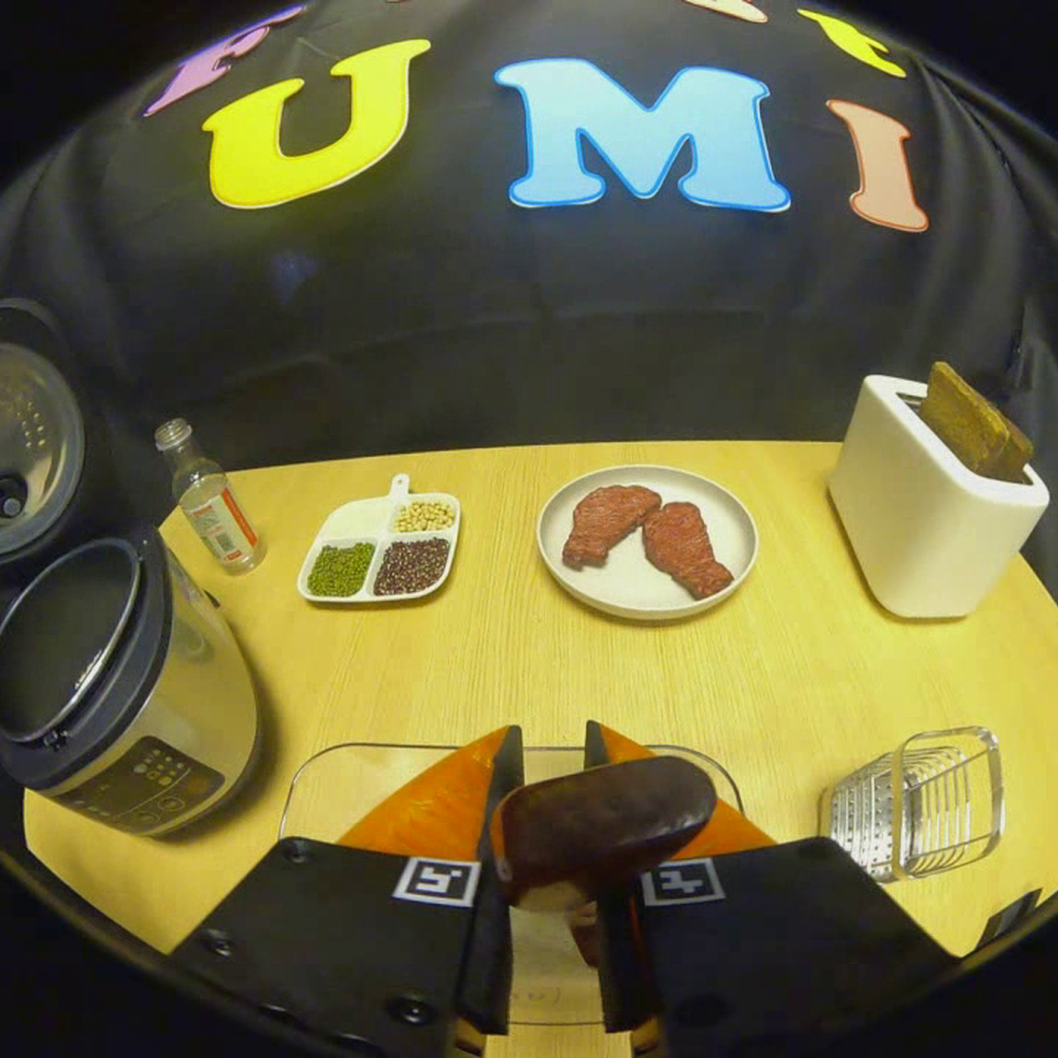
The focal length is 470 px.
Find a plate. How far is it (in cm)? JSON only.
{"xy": [628, 589], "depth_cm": 39.7}
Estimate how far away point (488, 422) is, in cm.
62.4
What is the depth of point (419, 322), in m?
0.518
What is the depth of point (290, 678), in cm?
34.3
